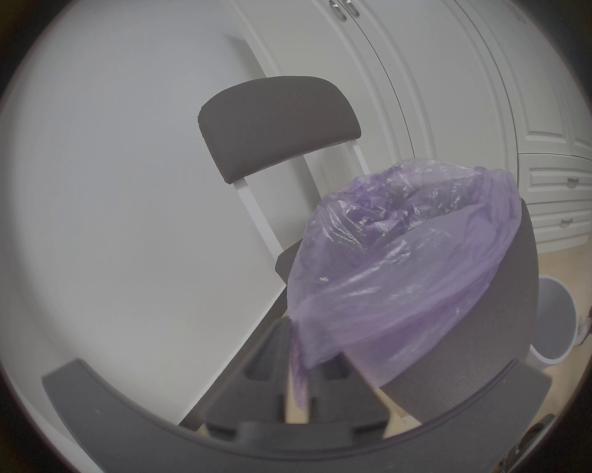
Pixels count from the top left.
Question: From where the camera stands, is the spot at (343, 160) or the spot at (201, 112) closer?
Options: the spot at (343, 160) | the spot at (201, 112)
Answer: the spot at (201, 112)

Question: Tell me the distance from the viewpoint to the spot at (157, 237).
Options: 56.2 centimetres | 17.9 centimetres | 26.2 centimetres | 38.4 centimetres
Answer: 38.4 centimetres

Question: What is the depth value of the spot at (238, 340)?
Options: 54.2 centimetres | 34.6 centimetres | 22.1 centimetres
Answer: 54.2 centimetres

